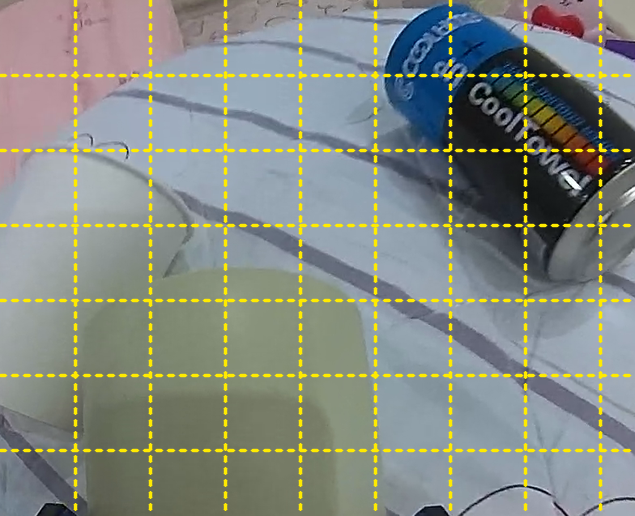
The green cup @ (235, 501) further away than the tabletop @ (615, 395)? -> no
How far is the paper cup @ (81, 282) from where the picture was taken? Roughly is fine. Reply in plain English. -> The paper cup @ (81, 282) is at a depth of 14cm.
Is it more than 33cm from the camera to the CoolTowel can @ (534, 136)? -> no
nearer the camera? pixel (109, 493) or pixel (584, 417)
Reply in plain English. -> Measured from the camera, the closer of pixel (109, 493) and pixel (584, 417) is pixel (109, 493).
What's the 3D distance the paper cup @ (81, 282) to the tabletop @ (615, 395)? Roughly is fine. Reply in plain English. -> The paper cup @ (81, 282) and the tabletop @ (615, 395) are 18cm apart.
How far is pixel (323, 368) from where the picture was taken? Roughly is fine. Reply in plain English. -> Relative to the camera, pixel (323, 368) sits at a depth of 10cm.
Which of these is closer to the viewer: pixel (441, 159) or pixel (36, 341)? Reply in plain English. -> Of pixel (441, 159) and pixel (36, 341), the camera is closer to pixel (36, 341).
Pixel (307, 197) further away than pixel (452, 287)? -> yes
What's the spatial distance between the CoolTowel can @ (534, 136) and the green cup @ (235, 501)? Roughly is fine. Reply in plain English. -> In the real scene, the CoolTowel can @ (534, 136) and the green cup @ (235, 501) are separated by 14cm, point to point.
